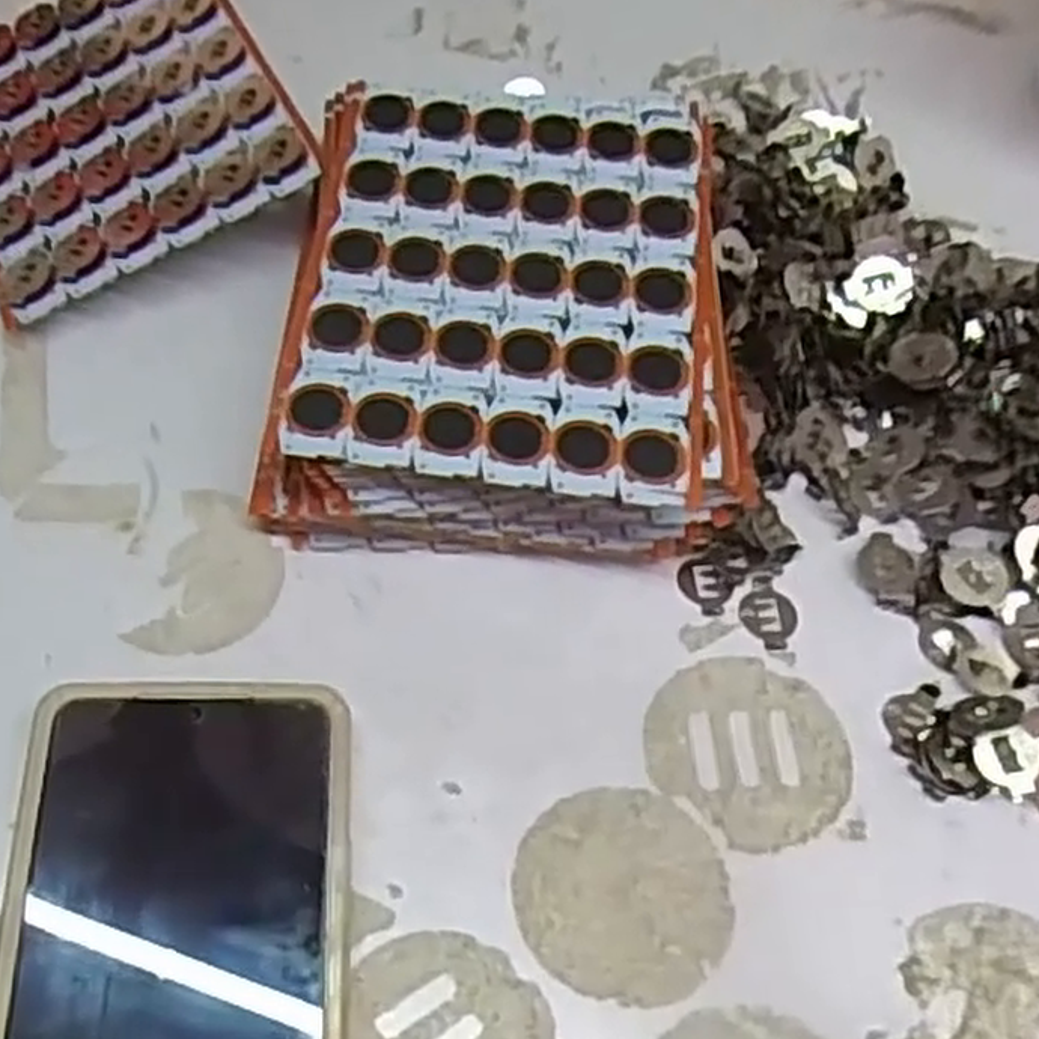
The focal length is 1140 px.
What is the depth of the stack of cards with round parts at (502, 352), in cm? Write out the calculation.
Edge pixels: (252, 480), (758, 483)
True span: about 15.7 cm
Span in the image = sqrt((758 - 252)^2 + (483 - 480)^2) = 506 px
Distance from the camera = focal length * true span / span in the image = 1140 * 15.7 / 506 = 35.4 cm
